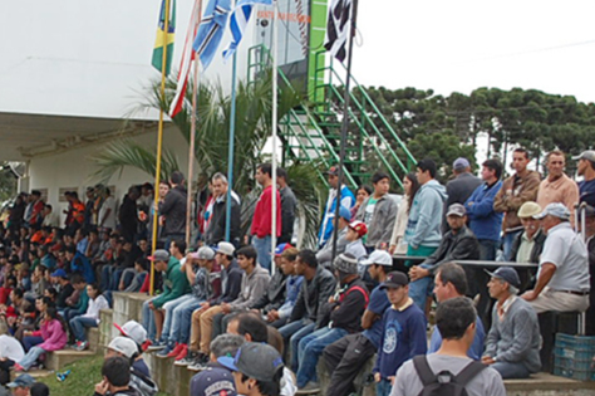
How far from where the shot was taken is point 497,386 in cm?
492

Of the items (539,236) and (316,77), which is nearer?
(539,236)

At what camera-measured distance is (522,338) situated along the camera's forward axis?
26.7 ft

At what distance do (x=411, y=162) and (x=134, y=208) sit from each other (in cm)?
567

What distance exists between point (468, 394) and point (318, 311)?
5.47 metres

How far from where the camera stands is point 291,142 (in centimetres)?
1690

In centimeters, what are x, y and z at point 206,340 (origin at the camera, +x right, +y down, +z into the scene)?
(-114, 178, 1239)

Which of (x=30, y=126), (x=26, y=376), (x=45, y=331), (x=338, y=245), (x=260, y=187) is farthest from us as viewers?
(x=30, y=126)

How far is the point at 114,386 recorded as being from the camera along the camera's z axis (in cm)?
684

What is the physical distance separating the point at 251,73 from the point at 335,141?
185 cm

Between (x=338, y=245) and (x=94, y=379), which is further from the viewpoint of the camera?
(x=94, y=379)

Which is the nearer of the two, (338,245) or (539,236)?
(539,236)

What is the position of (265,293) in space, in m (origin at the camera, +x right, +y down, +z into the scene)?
(-0.38, 1.13, 11.78)

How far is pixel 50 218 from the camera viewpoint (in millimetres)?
25622

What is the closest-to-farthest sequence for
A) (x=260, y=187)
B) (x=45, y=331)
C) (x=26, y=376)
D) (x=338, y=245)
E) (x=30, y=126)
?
(x=26, y=376), (x=338, y=245), (x=260, y=187), (x=45, y=331), (x=30, y=126)

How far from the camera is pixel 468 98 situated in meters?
46.9

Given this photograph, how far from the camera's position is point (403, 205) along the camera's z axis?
11.5 m

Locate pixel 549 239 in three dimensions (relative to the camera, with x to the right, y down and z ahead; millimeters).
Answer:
(2079, 350, 8565)

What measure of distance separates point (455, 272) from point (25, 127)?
57.3 feet

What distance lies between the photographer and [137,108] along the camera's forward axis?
17.4 meters

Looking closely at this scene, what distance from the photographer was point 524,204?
32.4 ft

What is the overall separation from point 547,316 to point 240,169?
7.16 metres

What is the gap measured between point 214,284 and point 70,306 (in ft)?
20.4
